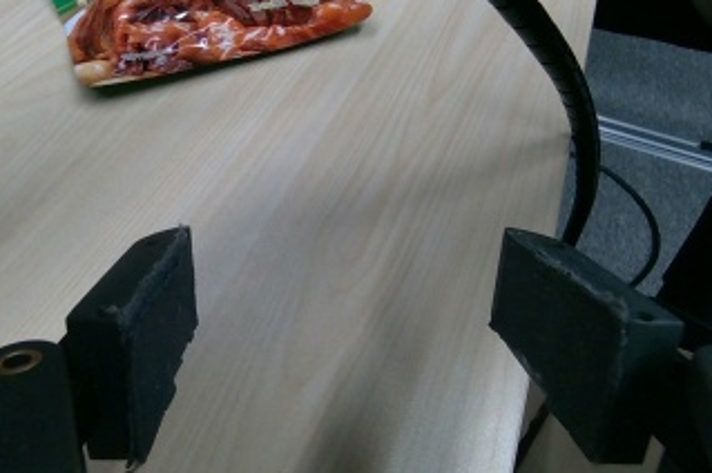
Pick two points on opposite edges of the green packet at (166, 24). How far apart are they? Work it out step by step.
True size ~ 16.1 cm
Edge pixels: (65, 24), (353, 24)
Size in pixels = 353 - 65 = 288 px
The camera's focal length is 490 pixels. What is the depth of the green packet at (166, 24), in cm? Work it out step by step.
Depth = focal length * true size / size in pixels = 490 * 16.1 / 288 = 27.4 cm
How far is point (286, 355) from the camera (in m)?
0.161
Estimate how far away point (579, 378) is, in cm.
7.5
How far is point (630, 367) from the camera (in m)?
0.067
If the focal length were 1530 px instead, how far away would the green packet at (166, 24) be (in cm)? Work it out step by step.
Depth = focal length * true size / size in pixels = 1530 * 16.1 / 288 = 85.5 cm
